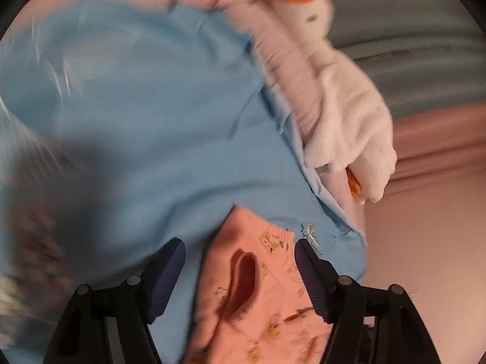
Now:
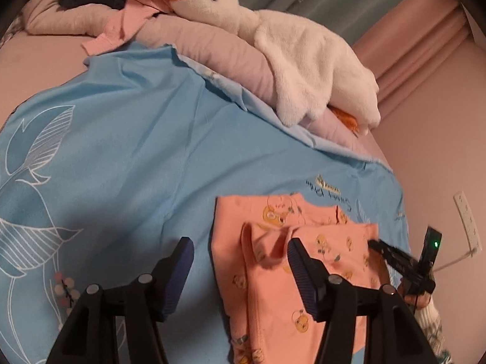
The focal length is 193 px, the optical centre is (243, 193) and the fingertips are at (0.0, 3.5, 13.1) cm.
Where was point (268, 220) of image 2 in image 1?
[262, 245]
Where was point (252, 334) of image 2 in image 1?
[211, 349]
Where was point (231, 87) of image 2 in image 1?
[282, 105]
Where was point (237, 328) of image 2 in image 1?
[199, 337]
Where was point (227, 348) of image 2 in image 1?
[182, 353]
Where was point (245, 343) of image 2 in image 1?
[201, 354]
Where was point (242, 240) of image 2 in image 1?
[238, 253]
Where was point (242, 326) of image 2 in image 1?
[205, 338]
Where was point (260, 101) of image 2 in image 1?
[297, 131]
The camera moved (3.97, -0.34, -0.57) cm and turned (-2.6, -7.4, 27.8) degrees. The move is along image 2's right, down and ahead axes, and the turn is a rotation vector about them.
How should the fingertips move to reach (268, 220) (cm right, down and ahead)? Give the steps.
In image 1: (262, 245)
Lens distortion: small
With the camera's turn undone = (262, 245) rotated by (2.6, 7.4, -27.8) degrees = (307, 216)
Disparity in x = 307 - 268 = 39 px
Pixels from centre = 307 - 243 = 64 px
Depth = (focal length × move right - pixels from centre × move ahead) / disparity = (193 × 3.97 - 64 × (-0.57)) / 39 = (766.21 - (-36.48)) / 39 = 802.69 / 39 = 20.6 cm
Right of the camera = (x - centre x) × depth / focal length = (268 - 243) × 20.6 / 193 = 2.7 cm
Down from the camera = (y - centre y) × depth / focal length = (220 - 193) × 20.6 / 193 = 2.9 cm
From the fingertips = (right, down, depth) - fingertips = (2.7, 2.9, 20.6) - (0.0, 3.5, 13.1) = (2.7, -0.6, 7.5) cm
Between the fingers? no
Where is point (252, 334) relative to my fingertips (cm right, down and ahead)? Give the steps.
In image 1: (211, 349)
Lens distortion: too large to triangulate
Estimated depth ≈ 11.4 cm
Right of the camera ≈ 0.6 cm
Down from the camera ≈ 10.4 cm
From the fingertips = (right, down, depth) - fingertips = (0.6, 10.4, 11.4) - (0.0, 3.5, 13.1) = (0.6, 6.9, -1.7) cm
Between the fingers? no
